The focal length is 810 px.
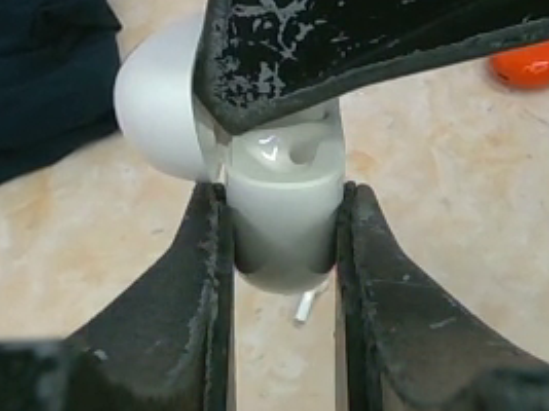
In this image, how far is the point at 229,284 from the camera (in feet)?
0.333

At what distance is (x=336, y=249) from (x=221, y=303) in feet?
0.118

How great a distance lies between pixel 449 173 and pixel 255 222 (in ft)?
1.157

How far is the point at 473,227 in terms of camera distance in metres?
0.442

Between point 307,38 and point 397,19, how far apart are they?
1.4 cm

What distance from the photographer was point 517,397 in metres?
0.038

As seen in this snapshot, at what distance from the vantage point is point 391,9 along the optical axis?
11.3 centimetres

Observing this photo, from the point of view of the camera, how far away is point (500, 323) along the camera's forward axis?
405 millimetres

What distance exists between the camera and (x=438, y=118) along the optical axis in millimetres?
493

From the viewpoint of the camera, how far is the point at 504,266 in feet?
1.388

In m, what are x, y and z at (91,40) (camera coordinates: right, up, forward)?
(-0.131, 0.118, 0.567)

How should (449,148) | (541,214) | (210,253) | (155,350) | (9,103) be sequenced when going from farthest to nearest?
(9,103) → (449,148) → (541,214) → (210,253) → (155,350)

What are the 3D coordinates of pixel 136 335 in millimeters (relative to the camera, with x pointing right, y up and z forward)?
(-14, -13, 85)

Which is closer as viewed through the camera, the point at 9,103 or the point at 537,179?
the point at 537,179

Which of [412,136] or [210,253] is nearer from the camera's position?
[210,253]

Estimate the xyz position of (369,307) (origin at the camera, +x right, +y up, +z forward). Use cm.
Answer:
(1.1, -1.1, 9.4)

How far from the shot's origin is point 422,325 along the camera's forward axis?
3.51 inches

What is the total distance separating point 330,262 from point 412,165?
1.133ft

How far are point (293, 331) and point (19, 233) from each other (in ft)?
0.616

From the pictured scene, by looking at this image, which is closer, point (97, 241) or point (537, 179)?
point (537, 179)

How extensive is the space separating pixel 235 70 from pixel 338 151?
0.073 ft

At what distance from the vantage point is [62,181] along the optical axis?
1.701 ft

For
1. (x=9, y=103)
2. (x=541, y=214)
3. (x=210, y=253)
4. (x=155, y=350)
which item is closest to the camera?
(x=155, y=350)
